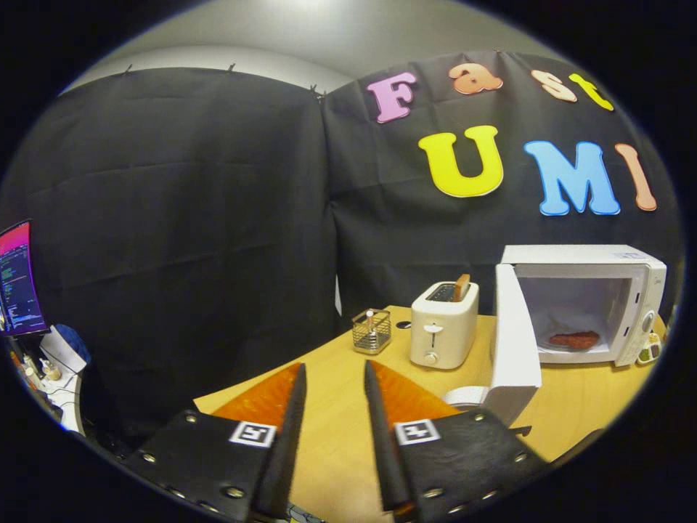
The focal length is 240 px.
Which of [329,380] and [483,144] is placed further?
[483,144]

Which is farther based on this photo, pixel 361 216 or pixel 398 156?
pixel 361 216

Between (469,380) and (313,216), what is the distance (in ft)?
2.767

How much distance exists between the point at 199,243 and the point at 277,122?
657mm

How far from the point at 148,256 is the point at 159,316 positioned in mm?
211

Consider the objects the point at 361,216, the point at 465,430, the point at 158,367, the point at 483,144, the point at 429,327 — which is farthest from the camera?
the point at 361,216

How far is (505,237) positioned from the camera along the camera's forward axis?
674 millimetres

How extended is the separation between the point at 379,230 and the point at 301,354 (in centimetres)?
66.7

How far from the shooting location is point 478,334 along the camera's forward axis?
1.668 feet

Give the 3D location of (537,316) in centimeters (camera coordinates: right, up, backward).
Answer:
(33.4, -10.4, -30.7)

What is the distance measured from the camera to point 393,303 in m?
0.964

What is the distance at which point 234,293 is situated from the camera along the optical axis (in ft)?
2.351

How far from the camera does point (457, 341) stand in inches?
15.27

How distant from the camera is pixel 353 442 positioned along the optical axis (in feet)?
0.874

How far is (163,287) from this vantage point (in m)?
0.547

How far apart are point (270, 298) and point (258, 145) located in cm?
66.8

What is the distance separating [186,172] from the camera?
583mm

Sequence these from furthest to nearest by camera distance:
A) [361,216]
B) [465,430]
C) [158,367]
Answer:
[361,216]
[158,367]
[465,430]

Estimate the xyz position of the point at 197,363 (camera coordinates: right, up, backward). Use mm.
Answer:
(-493, -382, -597)

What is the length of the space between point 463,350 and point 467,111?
3.051 ft

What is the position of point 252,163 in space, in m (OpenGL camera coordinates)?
(-0.344, 0.413, -0.749)

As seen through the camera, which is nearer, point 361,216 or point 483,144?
point 483,144

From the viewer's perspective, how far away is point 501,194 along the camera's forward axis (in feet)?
2.159
